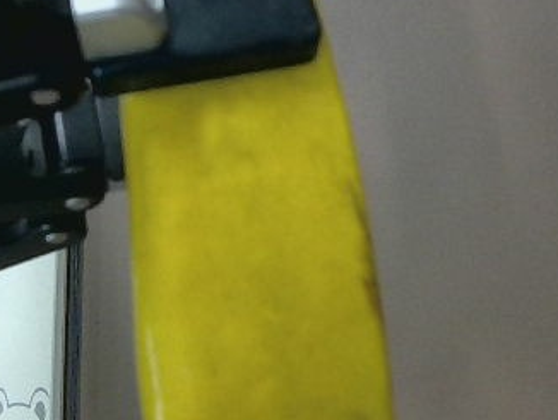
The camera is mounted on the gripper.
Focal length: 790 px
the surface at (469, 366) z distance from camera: 33 centimetres
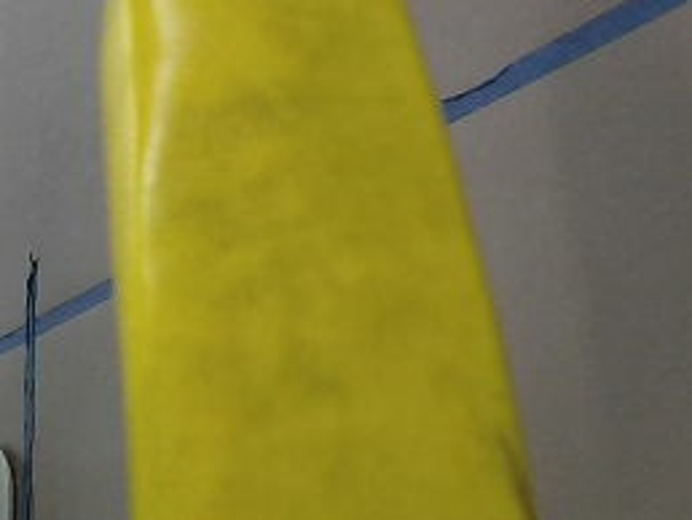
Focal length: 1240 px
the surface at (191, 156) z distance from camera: 12 centimetres
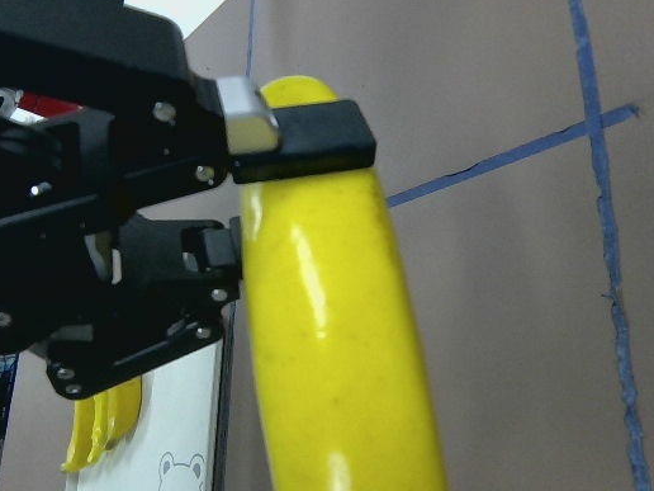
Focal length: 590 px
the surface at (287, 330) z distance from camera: 15 centimetres
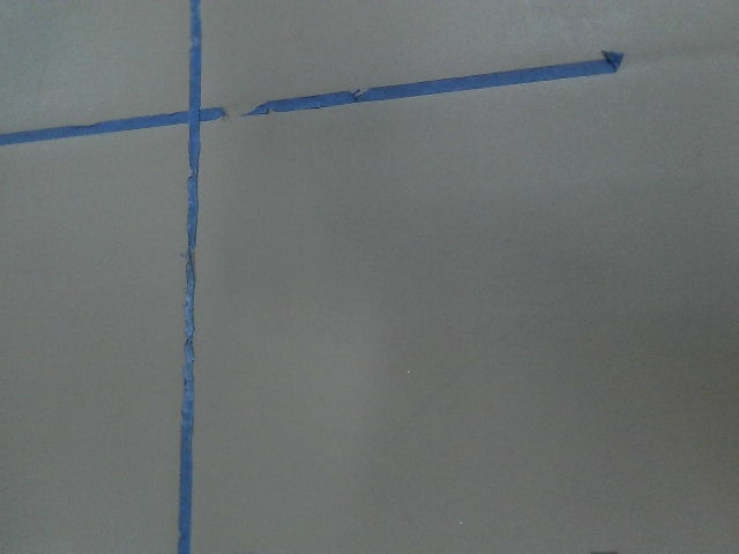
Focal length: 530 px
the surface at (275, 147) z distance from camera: 40 centimetres
